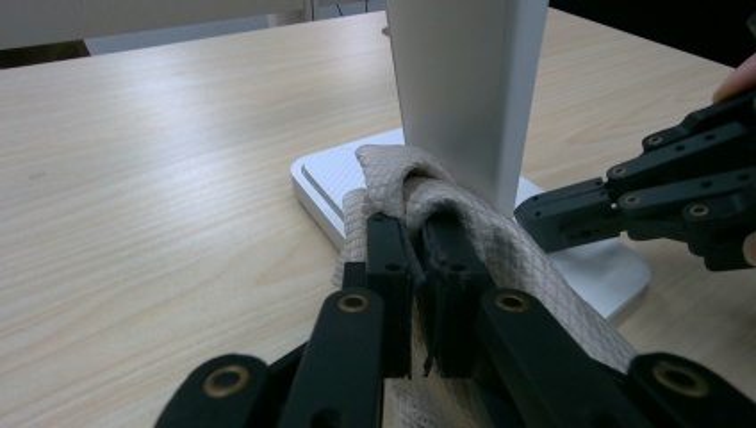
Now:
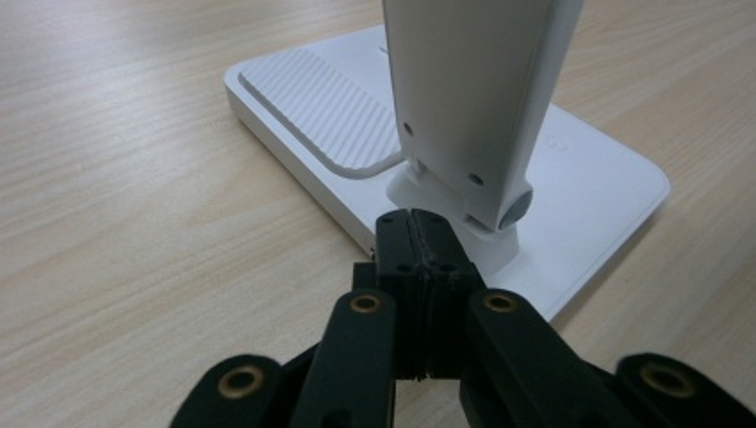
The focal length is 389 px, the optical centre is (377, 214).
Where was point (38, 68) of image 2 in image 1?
[152, 153]
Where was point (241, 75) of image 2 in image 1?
[304, 168]
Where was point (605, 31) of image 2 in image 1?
[614, 127]
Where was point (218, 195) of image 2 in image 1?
[280, 261]
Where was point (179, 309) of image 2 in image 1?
[248, 350]
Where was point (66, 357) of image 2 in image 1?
[169, 379]
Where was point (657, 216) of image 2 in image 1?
[643, 299]
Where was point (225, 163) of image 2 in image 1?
[287, 235]
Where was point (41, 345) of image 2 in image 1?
[152, 368]
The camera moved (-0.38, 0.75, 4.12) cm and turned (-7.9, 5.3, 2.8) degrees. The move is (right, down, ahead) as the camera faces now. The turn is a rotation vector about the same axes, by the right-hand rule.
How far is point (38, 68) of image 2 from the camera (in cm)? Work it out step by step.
Match in image 1: (152, 153)
Lens distortion: small
With the camera's turn undone = (152, 153) rotated by (7.9, -5.3, -2.8) degrees = (88, 104)
Shift in x = 88 - 38 = 50 px
Pixels from centre = 88 - 377 = -289 px
Depth = (focal length * move right - pixels from centre * move ahead) / shift = (389 * (-0.38) - (-289) * 4.12) / 50 = (-147.82 - (-1190.68)) / 50 = 1042.86 / 50 = 20.9 cm
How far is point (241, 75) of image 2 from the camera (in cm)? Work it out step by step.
Match in image 1: (304, 168)
Lens distortion: small
With the camera's turn undone = (304, 168) rotated by (7.9, -5.3, -2.8) degrees = (260, 115)
Shift in y = 115 - 75 = 40 px
Pixels from centre = 115 - 214 = -99 px
Depth = (focal length * move down - pixels from centre * move ahead) / shift = (389 * 0.75 - (-99) * 4.12) / 40 = (291.75 - (-407.88)) / 40 = 699.63 / 40 = 17.5 cm
